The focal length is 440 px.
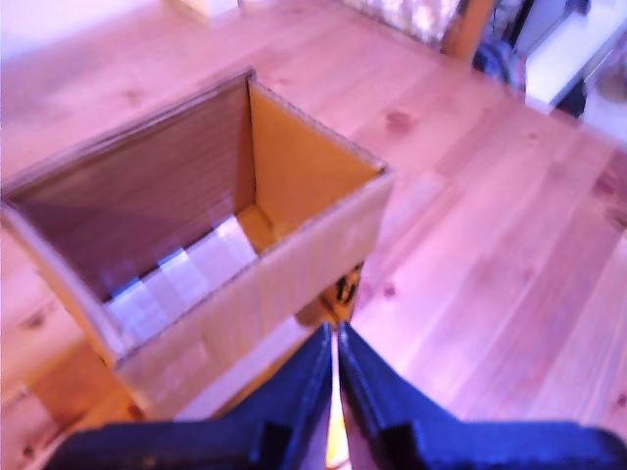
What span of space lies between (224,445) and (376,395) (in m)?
0.042

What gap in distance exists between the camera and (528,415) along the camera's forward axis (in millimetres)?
332

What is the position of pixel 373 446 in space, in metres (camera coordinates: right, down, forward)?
(0.011, 0.039, 0.084)

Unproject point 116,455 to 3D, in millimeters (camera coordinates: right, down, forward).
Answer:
(-25, 27, 56)

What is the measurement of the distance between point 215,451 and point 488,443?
3.3 cm

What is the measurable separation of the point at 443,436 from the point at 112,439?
0.136 feet

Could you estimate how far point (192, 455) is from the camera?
55 millimetres

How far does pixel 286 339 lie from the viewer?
359 millimetres

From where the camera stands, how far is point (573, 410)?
336 mm

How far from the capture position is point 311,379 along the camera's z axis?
98 mm

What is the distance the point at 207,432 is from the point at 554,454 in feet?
0.139

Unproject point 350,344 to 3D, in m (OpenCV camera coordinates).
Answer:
(0.009, 0.029, 0.120)

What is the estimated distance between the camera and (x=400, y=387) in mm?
94

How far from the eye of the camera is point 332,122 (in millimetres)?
576

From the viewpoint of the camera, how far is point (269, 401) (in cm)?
8.7

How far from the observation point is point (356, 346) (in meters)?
0.118
